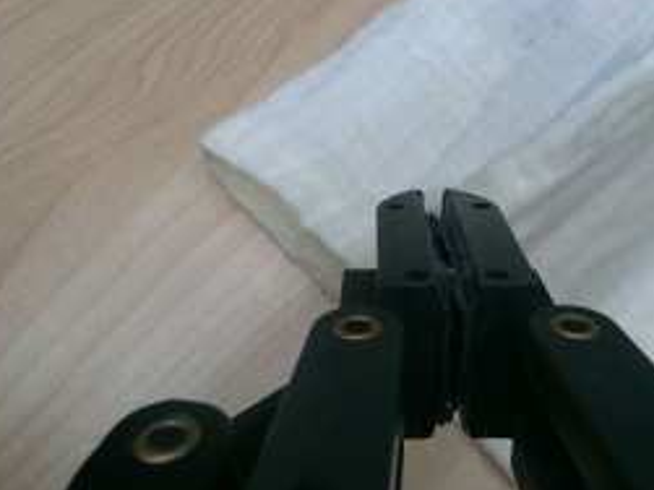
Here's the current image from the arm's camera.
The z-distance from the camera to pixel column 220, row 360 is 15.2 cm.
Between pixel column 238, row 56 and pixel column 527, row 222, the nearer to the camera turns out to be pixel column 527, row 222.
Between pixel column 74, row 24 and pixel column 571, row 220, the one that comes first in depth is pixel column 571, row 220.
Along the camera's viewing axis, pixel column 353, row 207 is 16.3 cm out.
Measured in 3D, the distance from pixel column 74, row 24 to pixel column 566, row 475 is 21.1 cm.
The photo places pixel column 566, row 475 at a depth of 6.7 cm.
